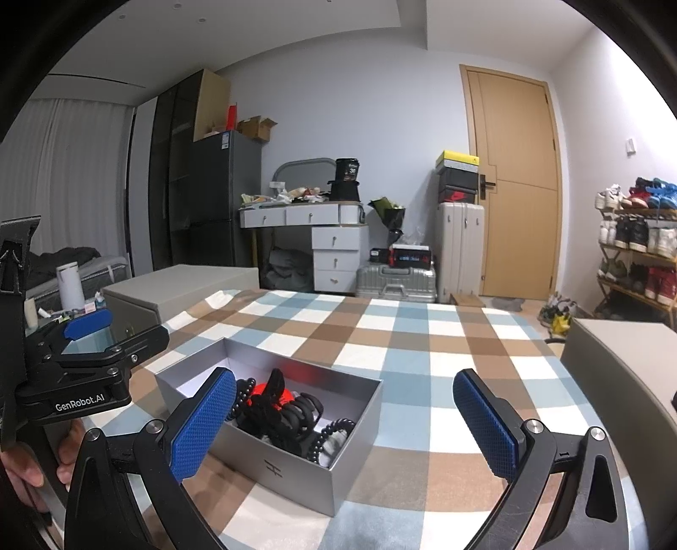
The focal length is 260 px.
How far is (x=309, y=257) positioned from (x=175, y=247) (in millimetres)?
1423

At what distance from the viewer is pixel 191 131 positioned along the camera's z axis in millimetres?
1797

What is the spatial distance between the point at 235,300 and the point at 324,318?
24.3 cm

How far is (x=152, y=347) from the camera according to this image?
13.3 centimetres

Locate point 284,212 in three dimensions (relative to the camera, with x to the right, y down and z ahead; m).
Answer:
(-0.442, -0.586, 1.771)

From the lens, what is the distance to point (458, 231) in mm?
1490

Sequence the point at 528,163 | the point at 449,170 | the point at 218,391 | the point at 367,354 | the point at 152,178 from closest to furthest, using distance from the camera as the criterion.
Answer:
the point at 218,391, the point at 367,354, the point at 449,170, the point at 528,163, the point at 152,178

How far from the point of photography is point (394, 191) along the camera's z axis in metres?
1.985

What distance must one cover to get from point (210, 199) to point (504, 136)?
254.5 centimetres

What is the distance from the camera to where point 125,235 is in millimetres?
2281

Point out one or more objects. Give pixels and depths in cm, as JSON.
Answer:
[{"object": "box", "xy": [287, 470], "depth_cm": 12.8}]

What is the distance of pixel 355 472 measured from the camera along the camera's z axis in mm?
158

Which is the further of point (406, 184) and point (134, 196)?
point (134, 196)

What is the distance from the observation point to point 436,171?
5.777ft

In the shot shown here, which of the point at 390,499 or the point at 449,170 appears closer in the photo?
the point at 390,499

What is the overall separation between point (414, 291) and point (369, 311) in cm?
100.0

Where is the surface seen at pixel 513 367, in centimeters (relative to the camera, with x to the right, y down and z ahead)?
(23.3, 10.2, 29.9)

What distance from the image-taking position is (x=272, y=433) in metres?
0.168
